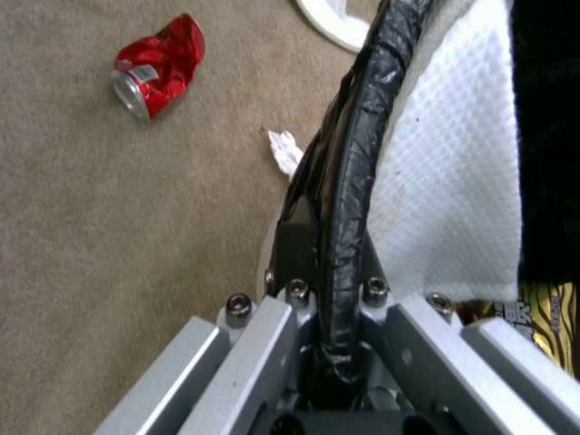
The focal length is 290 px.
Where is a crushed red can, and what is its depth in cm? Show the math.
Pixel: (157, 67)
Opposite edges: (119, 99), (201, 32)
Size in pixels = √((201 − 119)² + (99 − 32)²) = 106 px
Real size ≈ 12.9 cm
Distance = focal length × real size / size in pixels = 290 × 12.9 / 106 = 35.3 cm
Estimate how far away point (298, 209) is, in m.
0.12
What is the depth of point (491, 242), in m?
0.13
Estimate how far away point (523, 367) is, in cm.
6.5
